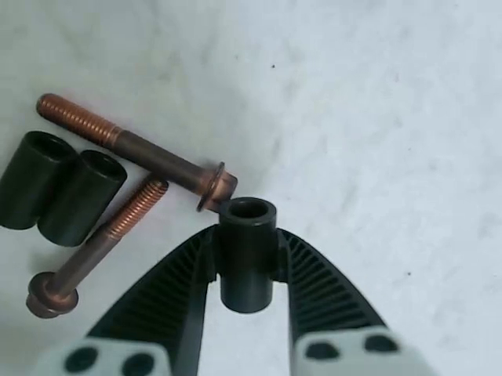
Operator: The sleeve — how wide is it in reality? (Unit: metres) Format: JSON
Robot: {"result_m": 0.022}
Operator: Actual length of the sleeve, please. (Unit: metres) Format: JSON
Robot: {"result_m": 0.041}
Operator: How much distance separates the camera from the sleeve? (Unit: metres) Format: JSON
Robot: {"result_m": 0.118}
